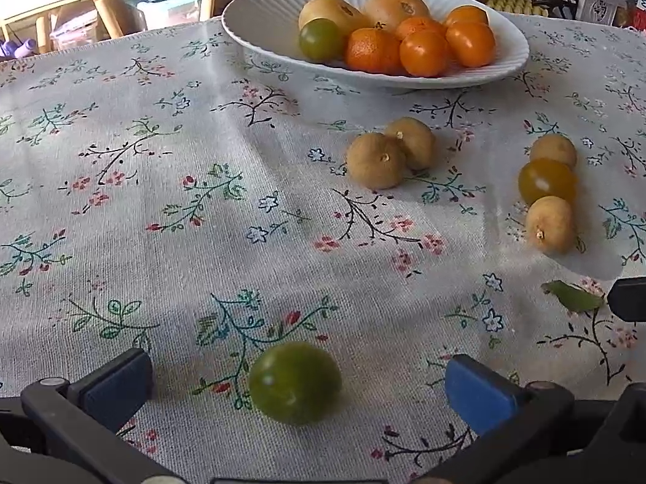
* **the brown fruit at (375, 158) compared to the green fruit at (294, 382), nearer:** The green fruit.
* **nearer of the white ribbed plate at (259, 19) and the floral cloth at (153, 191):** The floral cloth.
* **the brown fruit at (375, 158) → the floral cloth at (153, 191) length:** 10 centimetres.
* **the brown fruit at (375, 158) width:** 3 centimetres.
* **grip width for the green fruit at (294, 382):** 3 centimetres.
